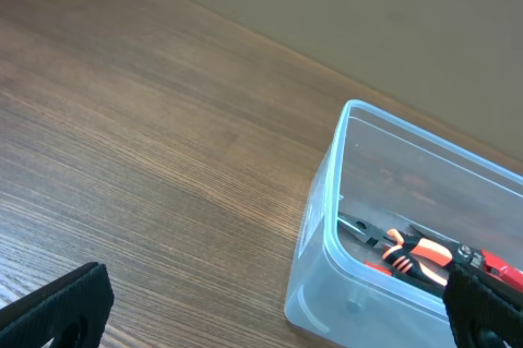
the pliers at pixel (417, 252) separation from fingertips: 283 mm
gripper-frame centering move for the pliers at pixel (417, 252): right by 131 mm, down by 161 mm
